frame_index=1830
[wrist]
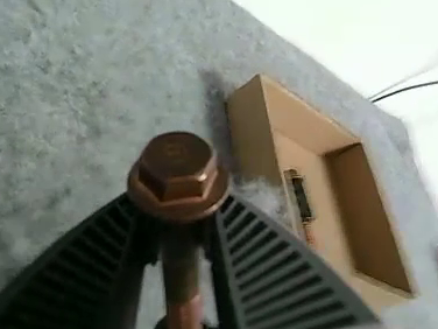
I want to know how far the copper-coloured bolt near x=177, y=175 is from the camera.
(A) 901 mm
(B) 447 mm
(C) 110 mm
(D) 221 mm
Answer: C
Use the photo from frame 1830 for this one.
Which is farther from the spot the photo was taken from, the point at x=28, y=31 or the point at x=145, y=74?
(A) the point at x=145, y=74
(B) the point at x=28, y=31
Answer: A
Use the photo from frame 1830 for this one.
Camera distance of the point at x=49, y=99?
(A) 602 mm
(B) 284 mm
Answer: B
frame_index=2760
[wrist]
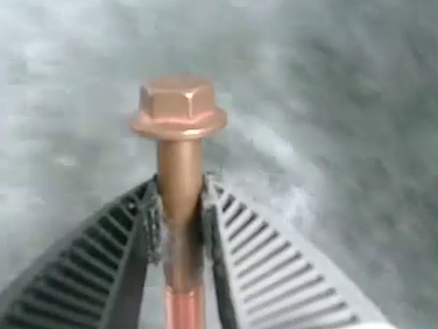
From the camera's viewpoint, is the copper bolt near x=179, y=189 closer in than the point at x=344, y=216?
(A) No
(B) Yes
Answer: B
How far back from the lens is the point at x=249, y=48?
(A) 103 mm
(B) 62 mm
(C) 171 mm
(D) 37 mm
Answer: C
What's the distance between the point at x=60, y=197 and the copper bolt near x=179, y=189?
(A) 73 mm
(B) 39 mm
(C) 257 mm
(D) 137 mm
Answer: A
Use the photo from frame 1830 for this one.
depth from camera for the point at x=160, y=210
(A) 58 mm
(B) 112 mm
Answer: B
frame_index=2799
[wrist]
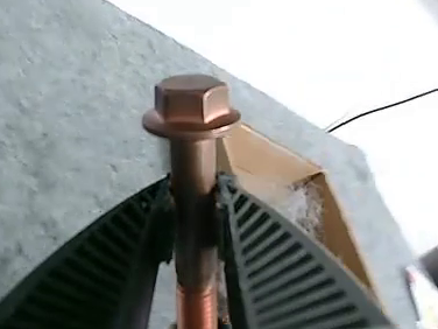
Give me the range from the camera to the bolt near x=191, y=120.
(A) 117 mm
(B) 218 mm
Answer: A
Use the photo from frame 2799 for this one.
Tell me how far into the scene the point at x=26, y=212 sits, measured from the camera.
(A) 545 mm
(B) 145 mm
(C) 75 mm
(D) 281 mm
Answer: D
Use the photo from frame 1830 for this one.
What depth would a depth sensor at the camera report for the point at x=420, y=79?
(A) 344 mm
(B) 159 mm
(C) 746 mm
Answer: C
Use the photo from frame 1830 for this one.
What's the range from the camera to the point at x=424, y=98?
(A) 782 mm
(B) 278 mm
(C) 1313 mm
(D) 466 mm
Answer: A
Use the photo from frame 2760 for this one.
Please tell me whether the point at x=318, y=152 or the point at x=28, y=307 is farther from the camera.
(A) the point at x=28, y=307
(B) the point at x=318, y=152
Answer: B
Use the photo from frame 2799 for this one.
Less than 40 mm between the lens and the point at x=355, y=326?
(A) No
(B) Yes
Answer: A
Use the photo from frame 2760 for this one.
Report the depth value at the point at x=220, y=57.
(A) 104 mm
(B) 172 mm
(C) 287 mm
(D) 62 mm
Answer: B
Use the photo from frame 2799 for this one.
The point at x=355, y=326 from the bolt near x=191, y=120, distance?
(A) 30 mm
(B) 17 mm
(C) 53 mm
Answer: C
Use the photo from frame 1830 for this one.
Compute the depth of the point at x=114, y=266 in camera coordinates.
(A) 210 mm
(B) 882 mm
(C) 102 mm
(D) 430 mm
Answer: C
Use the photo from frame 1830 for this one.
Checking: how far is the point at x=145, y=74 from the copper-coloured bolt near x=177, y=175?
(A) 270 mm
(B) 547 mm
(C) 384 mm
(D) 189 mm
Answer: A
